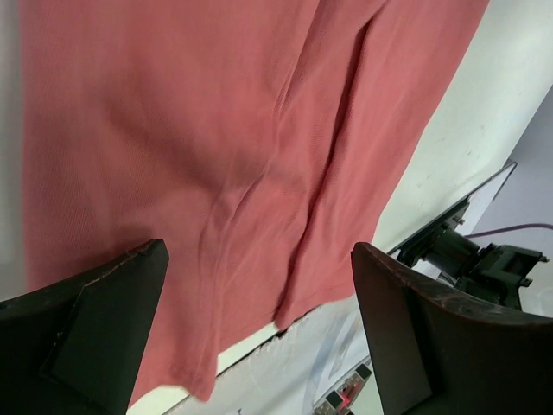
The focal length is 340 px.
How deep is the cloth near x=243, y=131 relative to the fingertips, in the gripper's pointing direction in m? Tell me briefly.
=> That'd be 0.04 metres.
Are you pointing at the cloth closely enough that the miss is under 0.02 metres? Write 1 for yes and 0 for no.
=> 0
